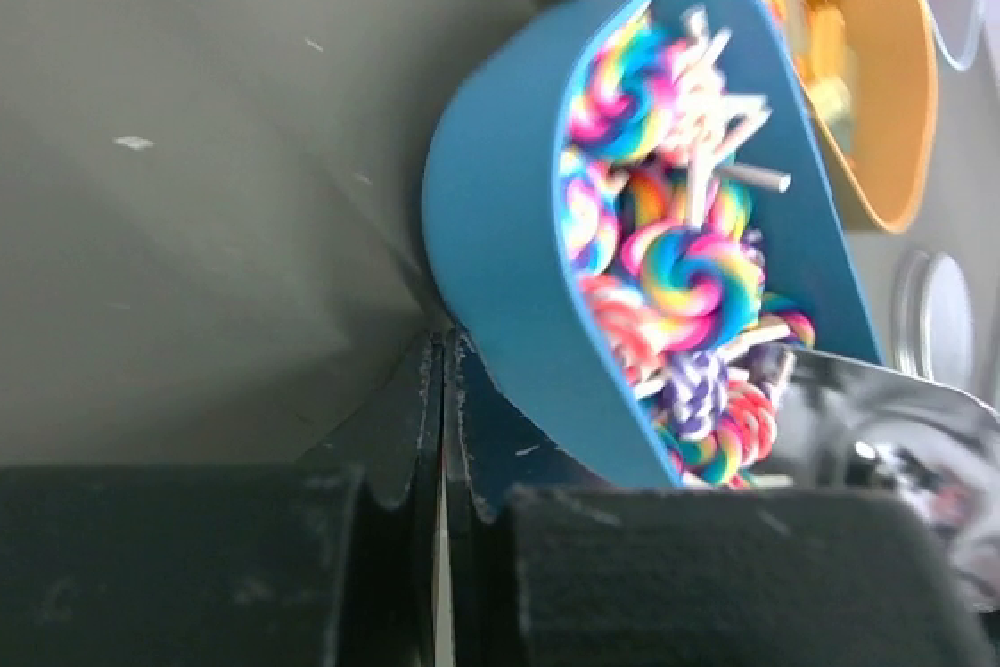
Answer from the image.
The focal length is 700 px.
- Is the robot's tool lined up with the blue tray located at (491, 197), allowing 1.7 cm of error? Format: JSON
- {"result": false}
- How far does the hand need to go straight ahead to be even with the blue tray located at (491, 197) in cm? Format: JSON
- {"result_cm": 0.8}
